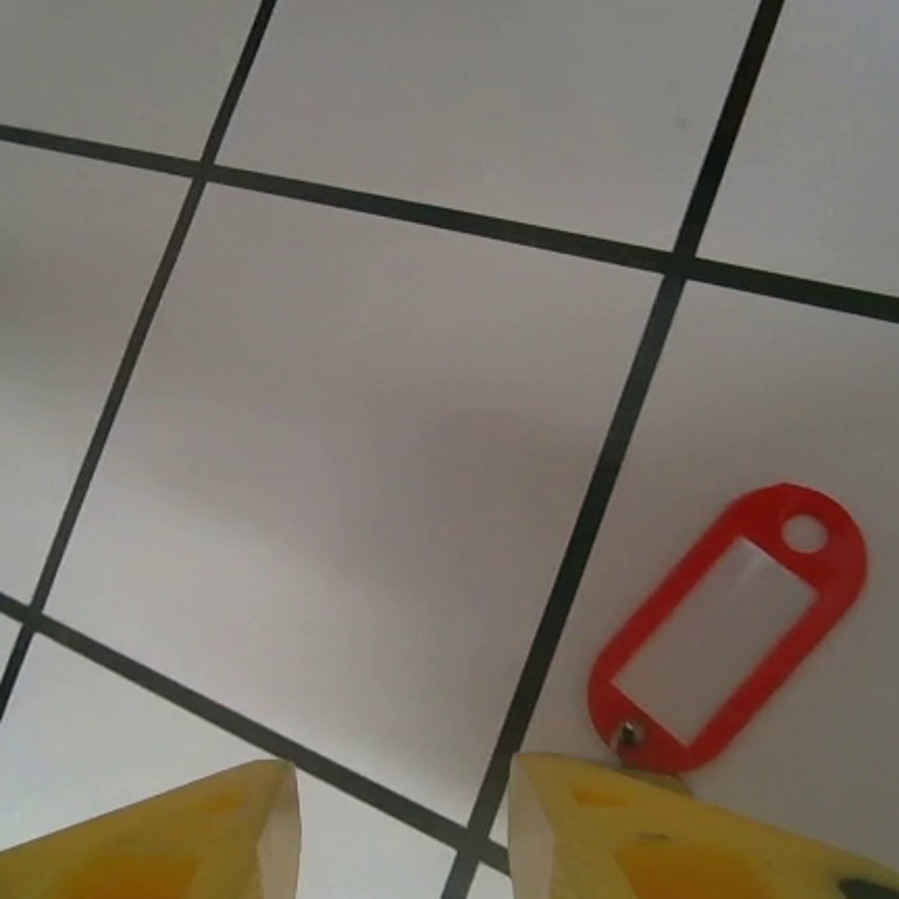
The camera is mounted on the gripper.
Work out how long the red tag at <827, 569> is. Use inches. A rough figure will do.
That's around 2 in.

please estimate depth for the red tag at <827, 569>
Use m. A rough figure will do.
Looks like 0.12 m.

